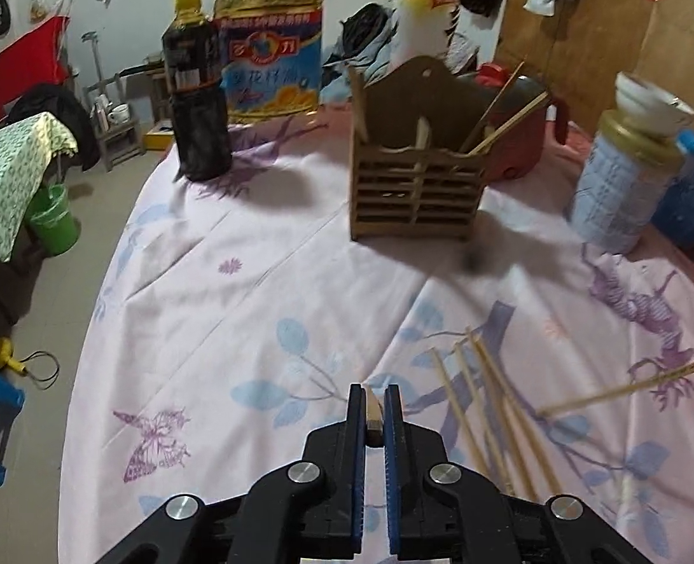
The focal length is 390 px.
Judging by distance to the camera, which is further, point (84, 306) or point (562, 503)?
point (84, 306)

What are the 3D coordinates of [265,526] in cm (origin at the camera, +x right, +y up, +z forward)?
(-1.6, -4.6, 6.3)

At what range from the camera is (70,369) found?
110.9 centimetres

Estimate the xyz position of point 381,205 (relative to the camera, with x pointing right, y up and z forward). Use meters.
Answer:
(0.037, 0.082, 0.414)

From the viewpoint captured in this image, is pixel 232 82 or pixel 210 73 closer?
pixel 210 73

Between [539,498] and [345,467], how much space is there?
25.8 centimetres

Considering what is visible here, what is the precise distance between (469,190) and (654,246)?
32.7cm

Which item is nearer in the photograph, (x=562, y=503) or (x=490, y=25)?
(x=562, y=503)

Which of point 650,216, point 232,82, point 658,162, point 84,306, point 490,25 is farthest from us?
point 84,306

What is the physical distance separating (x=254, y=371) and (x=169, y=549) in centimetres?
27.5

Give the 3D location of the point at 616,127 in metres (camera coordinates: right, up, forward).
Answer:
(0.328, 0.197, 0.372)

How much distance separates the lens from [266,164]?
1.790 ft

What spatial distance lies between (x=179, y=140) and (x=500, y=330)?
469 mm

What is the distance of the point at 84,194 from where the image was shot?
180.3 cm

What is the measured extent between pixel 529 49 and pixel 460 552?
1291 millimetres

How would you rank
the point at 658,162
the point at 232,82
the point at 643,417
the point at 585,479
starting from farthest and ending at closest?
the point at 232,82
the point at 658,162
the point at 643,417
the point at 585,479

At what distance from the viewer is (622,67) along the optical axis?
2.021 feet

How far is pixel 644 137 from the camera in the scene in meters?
0.357

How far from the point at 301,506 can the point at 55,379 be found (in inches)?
57.80

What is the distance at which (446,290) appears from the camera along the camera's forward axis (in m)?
0.396

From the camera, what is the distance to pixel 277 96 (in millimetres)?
533

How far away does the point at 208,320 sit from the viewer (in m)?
0.355

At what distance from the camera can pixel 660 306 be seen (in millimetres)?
377
